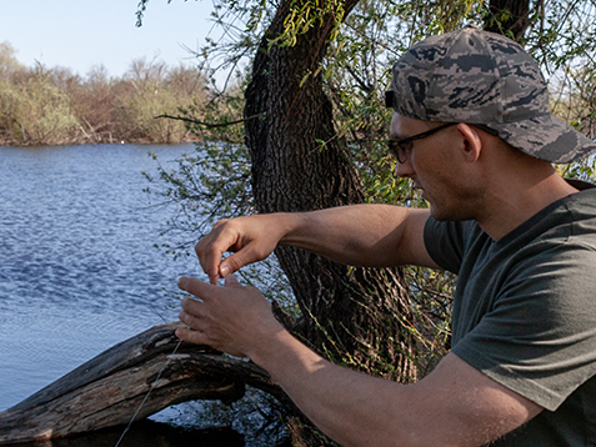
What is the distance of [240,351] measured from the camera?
2118mm

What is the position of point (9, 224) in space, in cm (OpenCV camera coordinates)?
(-599, 1, 1994)

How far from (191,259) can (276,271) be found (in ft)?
18.1

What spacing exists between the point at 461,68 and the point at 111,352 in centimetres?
591

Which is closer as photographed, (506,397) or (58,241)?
(506,397)

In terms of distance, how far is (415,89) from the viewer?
1988mm

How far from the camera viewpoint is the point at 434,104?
197cm

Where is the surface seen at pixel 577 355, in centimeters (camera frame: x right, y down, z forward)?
(48, 23, 176)

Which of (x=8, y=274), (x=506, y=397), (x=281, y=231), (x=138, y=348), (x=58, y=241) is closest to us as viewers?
(x=506, y=397)

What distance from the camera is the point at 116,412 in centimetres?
752

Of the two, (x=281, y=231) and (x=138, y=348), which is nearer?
(x=281, y=231)

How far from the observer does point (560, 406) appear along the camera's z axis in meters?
1.91

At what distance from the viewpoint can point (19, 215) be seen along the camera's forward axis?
21.4 m

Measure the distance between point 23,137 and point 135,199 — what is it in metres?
30.9

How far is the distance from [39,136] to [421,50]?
52.9 metres

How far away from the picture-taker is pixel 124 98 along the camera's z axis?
167ft

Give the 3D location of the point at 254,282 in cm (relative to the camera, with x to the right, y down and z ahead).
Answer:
(-41, 55, 910)

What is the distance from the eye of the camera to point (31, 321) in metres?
11.5

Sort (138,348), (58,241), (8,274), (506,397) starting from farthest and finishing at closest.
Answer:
(58,241) > (8,274) > (138,348) > (506,397)

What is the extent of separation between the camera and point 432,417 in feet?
5.75

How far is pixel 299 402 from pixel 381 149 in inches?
189

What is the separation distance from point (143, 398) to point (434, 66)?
5826 mm

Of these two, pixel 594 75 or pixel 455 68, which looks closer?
pixel 455 68
